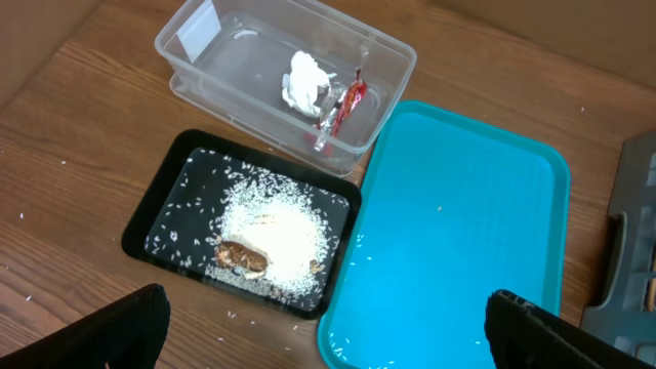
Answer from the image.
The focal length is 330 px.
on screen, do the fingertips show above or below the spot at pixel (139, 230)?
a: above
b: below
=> b: below
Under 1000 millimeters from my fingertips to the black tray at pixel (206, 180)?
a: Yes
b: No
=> a: Yes
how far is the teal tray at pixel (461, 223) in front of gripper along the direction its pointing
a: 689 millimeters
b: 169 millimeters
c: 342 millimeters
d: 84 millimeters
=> c: 342 millimeters
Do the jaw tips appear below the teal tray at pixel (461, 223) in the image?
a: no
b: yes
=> b: yes
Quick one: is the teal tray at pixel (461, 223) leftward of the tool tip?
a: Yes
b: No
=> b: No
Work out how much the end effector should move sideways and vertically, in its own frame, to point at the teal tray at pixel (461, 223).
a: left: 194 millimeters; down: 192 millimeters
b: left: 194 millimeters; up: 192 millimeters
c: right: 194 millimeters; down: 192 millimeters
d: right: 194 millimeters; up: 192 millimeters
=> c: right: 194 millimeters; down: 192 millimeters
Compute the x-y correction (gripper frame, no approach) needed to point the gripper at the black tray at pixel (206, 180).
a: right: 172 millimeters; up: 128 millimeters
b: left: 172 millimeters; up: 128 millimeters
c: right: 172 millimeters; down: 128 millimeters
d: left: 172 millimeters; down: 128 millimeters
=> d: left: 172 millimeters; down: 128 millimeters
